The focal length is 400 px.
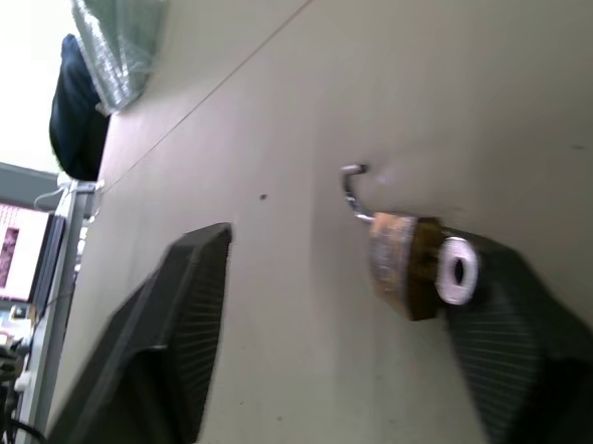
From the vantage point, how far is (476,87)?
0.10 metres

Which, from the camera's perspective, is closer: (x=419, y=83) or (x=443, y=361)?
(x=443, y=361)

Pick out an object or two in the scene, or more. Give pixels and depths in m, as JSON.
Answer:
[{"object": "key", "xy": [458, 269], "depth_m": 0.082}]

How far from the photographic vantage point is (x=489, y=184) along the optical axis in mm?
93

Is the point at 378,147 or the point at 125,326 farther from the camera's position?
the point at 378,147

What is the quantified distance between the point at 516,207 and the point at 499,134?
0.061 feet

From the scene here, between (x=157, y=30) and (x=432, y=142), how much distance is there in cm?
40.1

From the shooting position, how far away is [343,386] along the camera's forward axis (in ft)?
0.38

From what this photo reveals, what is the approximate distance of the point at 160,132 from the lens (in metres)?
0.35

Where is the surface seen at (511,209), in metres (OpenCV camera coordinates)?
(0.047, -0.003, 0.088)

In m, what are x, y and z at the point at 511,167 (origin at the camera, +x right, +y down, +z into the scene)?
(0.048, -0.012, 0.090)

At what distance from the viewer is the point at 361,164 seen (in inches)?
5.05

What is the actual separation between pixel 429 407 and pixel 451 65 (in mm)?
87

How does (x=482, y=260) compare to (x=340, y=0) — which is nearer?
(x=482, y=260)

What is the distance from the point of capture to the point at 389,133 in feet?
0.40

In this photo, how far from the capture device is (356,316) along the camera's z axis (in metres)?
0.12

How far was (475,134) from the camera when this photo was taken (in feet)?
0.32
